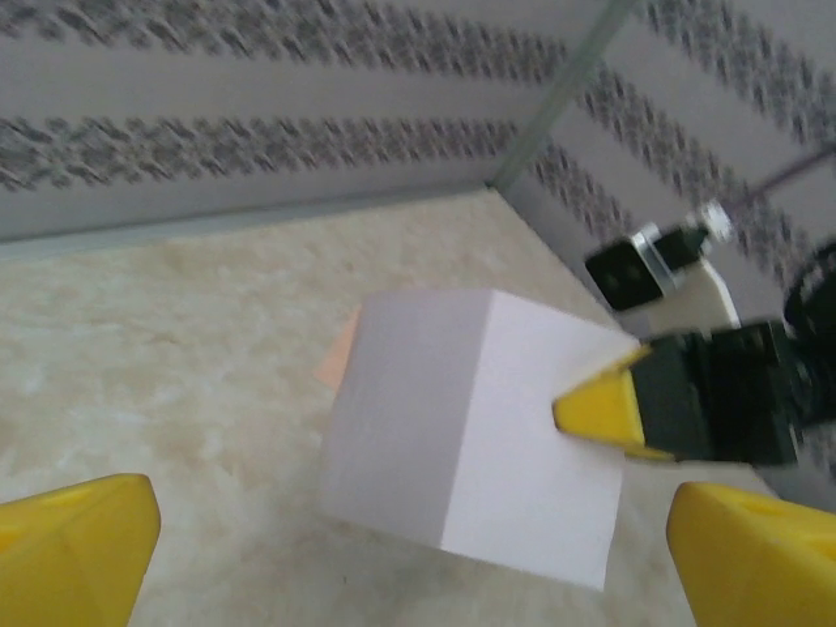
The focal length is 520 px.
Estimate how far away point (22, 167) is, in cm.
42.0
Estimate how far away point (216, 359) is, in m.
0.454
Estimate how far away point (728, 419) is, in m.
0.244
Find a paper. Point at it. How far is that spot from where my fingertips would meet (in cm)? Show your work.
Where the fingertips would meet: at (413, 505), depth ≈ 9.4 cm
Paper: at (448, 457), depth ≈ 23.3 cm
Ahead = object depth − fingertip depth = 23.3 − 9.4 = 13.9 cm
Right of the fingertips ≈ 1.7 cm
Down from the fingertips ≈ 2.9 cm
Straight-line distance = √(ahead² + right² + down²) = √(13.9² + 1.7² + 2.9²) = 14.3 cm
